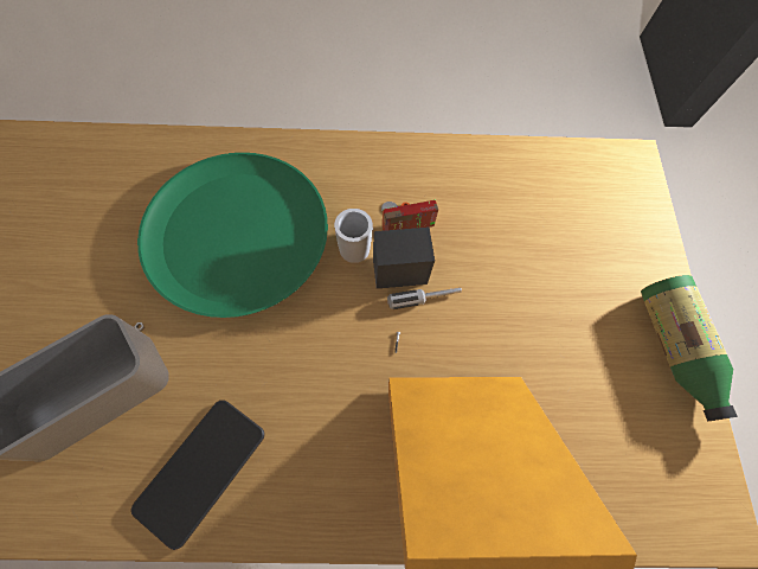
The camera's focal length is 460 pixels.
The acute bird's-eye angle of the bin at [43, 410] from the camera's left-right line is 35 degrees.
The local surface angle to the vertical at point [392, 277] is 0 degrees.
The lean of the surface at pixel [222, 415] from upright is 90 degrees.
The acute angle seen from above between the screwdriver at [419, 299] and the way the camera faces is 75 degrees.
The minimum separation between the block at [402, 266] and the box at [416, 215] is 1.3 inches.
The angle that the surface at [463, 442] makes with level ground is 50 degrees.
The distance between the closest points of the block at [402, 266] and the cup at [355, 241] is 0.2 inches.
